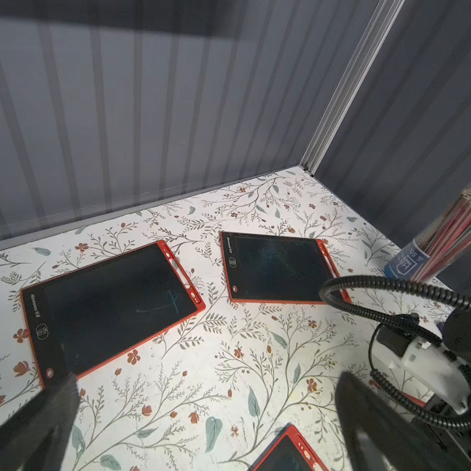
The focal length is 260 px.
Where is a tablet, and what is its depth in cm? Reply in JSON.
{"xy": [106, 306], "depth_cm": 37.4}
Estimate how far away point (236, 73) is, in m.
0.472
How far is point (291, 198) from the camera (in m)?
0.639
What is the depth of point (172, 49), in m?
0.389
